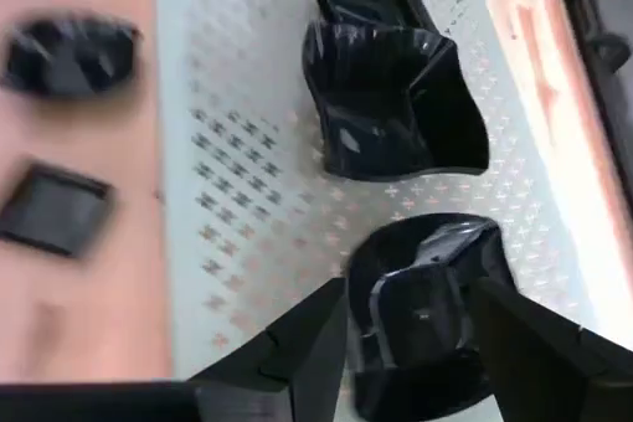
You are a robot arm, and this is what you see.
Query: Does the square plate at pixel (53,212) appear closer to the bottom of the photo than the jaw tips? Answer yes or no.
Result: No.
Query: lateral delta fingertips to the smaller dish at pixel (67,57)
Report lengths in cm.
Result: 25.3 cm to the left, roughly.
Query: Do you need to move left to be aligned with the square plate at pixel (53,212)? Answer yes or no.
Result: yes
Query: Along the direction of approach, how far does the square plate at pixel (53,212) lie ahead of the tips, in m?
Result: 0.177 m in the pointing direction.
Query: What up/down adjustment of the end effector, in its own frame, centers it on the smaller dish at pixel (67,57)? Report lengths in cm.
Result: The gripper's vertical error to the smaller dish at pixel (67,57), expressed in its own frame, is 6.8 cm up.
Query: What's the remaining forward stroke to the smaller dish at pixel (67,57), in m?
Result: 0.239 m along the approach axis.
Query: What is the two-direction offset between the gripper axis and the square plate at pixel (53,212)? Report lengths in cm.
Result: The gripper should go 24.6 cm to the left and 3.9 cm down.
